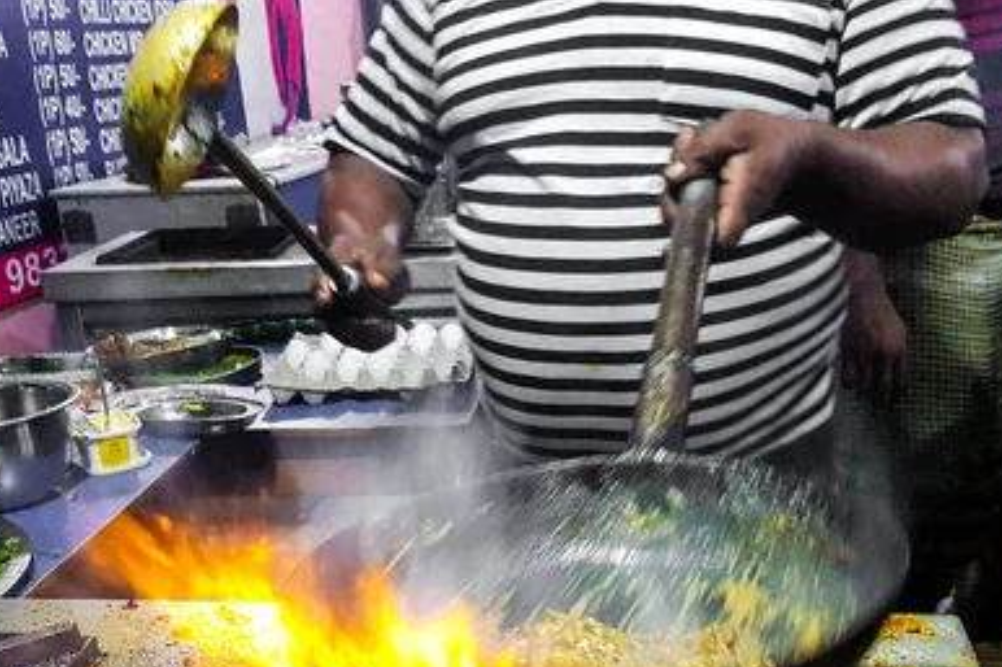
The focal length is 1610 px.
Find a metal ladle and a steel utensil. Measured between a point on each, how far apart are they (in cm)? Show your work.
Metal ladle: at (198, 136), depth ≈ 128.5 cm
Steel utensil: at (655, 551), depth ≈ 112.8 cm
Offset across the image ≈ 48.5 cm
Depth offset = 128.5 − 112.8 = 15.7 cm
Total distance = √(offset across the image² + depth offset²) = √(48.5² + 15.7²) = 51.0 cm
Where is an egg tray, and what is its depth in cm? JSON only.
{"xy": [364, 369], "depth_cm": 217.3}
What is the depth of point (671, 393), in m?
1.122
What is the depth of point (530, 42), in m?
1.424
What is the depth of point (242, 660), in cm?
123.0
